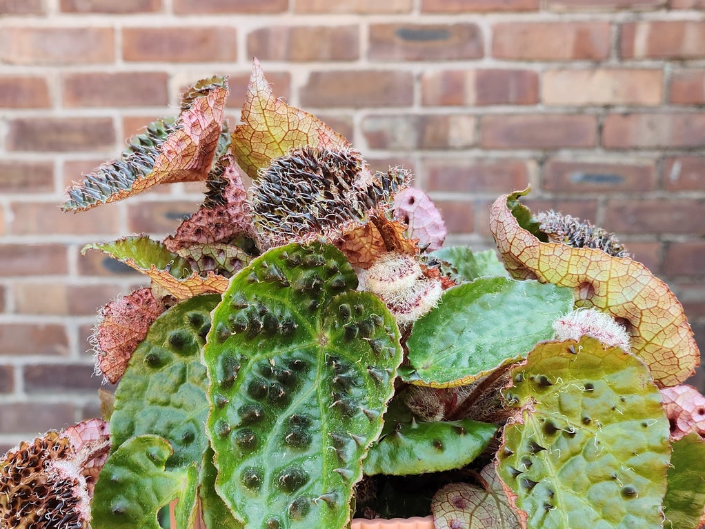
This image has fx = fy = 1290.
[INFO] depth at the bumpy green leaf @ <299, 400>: 46.9 centimetres
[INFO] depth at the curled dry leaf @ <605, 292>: 49.3 centimetres
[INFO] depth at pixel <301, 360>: 47.5 centimetres
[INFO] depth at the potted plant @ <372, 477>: 51.7 centimetres
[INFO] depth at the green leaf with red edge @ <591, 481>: 45.4 centimetres
